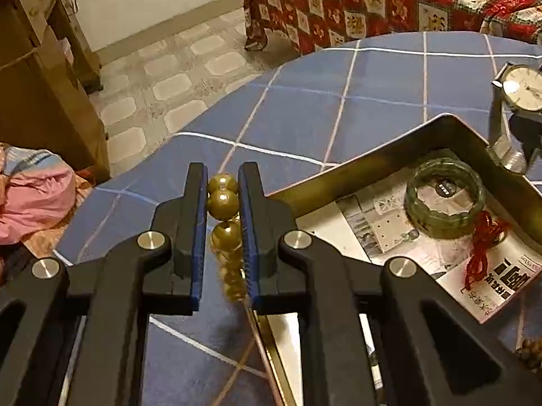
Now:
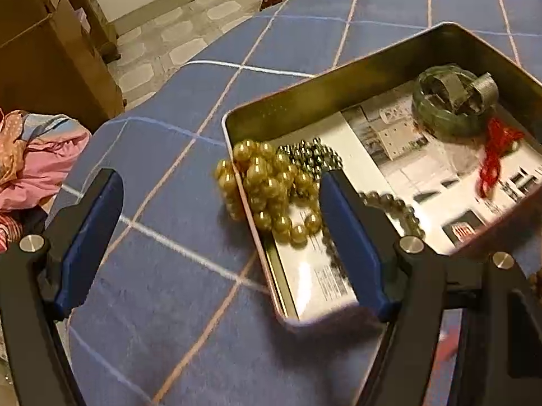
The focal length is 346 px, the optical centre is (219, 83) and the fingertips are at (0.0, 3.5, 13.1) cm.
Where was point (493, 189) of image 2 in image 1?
[478, 281]
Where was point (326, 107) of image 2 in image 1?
[322, 198]
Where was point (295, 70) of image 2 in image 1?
[290, 151]
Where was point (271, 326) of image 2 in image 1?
out of view
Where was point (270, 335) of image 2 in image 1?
out of view
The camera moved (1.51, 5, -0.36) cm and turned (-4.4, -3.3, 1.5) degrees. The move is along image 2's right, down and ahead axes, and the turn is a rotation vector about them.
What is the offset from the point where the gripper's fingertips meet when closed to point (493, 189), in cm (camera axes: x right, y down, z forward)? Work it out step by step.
In image 1: (478, 281)
Lens distortion: too large to triangulate
Depth by eye ~ 15.6 cm
Right of the camera ~ 17.0 cm
Down from the camera ~ 6.6 cm
Offset = (right, down, depth) - fingertips = (17.0, 6.6, 15.6) - (0.0, 3.5, 13.1) = (17.0, 3.1, 2.5) cm
If I closed now, would that point be between the fingertips? no
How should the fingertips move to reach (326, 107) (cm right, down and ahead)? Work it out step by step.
In image 1: (322, 198)
Lens distortion: too large to triangulate
Depth by eye ~ 25.5 cm
Right of the camera ~ 8.2 cm
Down from the camera ~ 1.9 cm
Offset = (right, down, depth) - fingertips = (8.2, 1.9, 25.5) - (0.0, 3.5, 13.1) = (8.2, -1.6, 12.4) cm
If I closed now, would that point be between the fingertips? no
